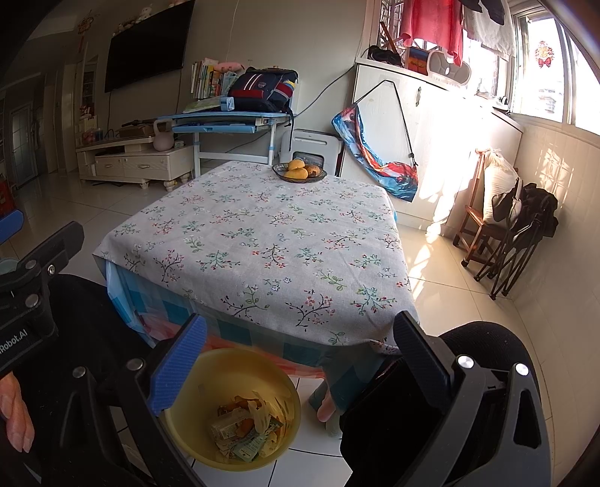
Operator: Let me know the depth of the tiled floor @ (468, 299).
Robot: 36.0 inches
Operator: I'm checking: the fruit bowl @ (299, 172) further than 11 inches from the camera? Return a boolean.
Robot: true
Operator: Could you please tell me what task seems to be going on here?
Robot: Someone seems to be using grippers at a table, perhaps to handle the fruit or tidy up, but the exact task isn't clear.
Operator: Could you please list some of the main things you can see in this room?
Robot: I can see a table with a floral cloth, a dish of fruit, a small blue desk with a bag on it, a wall-mounted TV, a white cabinet and a yellow bin.
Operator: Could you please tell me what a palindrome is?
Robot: A palindrome is a word or phrase that reads the same forwards and backwards, such as "level".
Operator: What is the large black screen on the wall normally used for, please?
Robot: Watching programmes and films
